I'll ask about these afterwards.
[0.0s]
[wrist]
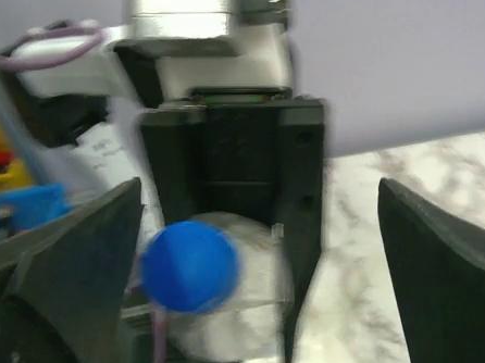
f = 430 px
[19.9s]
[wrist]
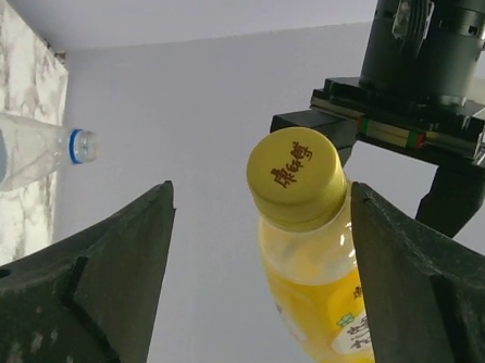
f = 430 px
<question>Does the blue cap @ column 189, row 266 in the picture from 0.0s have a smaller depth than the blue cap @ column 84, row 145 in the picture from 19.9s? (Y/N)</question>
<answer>Y</answer>
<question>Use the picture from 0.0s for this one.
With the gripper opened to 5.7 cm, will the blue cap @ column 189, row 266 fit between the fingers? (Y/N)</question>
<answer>Y</answer>
